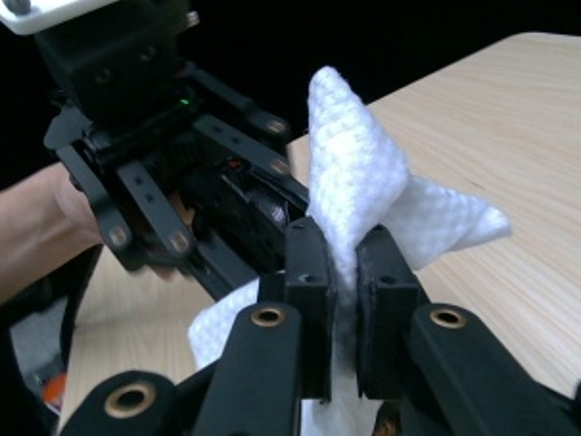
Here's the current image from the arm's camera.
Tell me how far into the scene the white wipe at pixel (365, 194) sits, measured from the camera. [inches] 3.7 inches
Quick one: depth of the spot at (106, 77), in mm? 153 millimetres
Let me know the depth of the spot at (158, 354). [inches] 11.6 inches
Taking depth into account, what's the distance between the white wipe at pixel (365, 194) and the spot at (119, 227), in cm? 9.6 centimetres
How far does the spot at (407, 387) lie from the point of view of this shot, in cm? 7.5 centimetres
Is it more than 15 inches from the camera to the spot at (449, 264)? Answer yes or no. No
